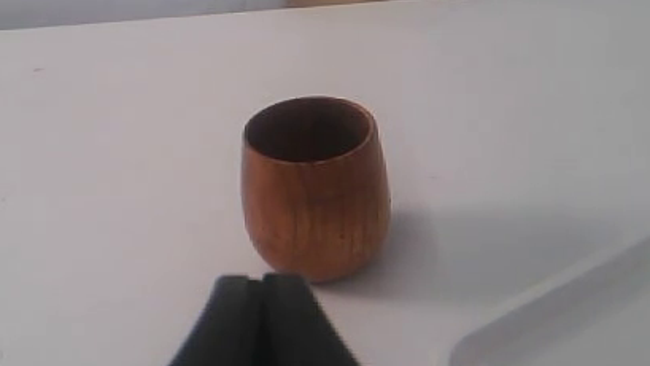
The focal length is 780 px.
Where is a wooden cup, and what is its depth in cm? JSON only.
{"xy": [315, 172], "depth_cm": 35.7}
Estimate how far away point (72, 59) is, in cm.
68.4
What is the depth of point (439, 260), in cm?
40.2
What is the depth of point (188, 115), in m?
0.571
